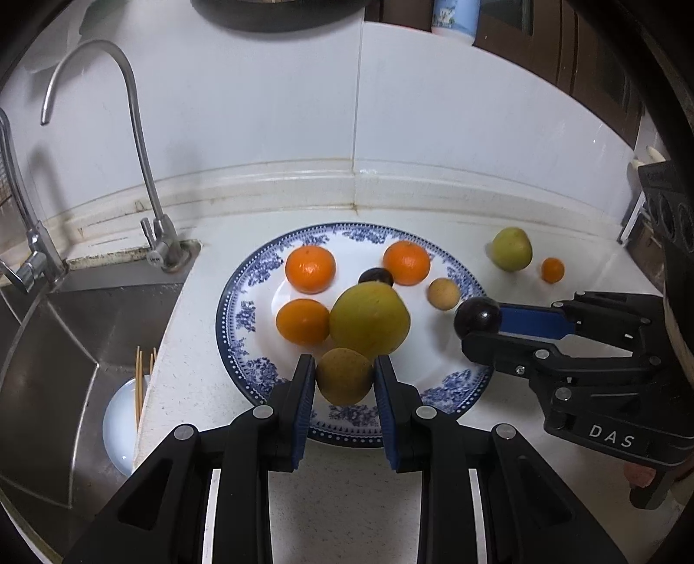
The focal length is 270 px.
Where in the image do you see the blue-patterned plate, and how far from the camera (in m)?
(243,316), 0.187 m

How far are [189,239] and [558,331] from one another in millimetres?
362

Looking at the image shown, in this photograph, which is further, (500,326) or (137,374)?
(137,374)

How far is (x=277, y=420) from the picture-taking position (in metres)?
0.08

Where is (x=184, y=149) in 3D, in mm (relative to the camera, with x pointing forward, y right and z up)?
(256, -203, 184)

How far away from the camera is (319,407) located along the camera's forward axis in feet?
0.47

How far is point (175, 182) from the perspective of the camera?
0.28 meters

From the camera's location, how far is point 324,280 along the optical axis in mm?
206

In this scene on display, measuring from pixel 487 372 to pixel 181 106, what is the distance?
0.41 metres

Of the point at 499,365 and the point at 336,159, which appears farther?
the point at 336,159

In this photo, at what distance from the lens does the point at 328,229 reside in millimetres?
270

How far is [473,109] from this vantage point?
0.831ft

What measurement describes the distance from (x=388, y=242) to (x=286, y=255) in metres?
0.10

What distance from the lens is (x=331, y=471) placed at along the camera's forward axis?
4.91 inches

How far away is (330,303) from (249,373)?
0.09 meters

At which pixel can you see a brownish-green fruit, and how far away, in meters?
[345, 378], 0.110 meters

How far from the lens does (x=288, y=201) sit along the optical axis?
0.32 m

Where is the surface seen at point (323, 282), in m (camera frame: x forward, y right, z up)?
(0.206, -0.016, 0.009)

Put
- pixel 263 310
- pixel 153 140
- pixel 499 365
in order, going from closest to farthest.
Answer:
pixel 499 365
pixel 263 310
pixel 153 140
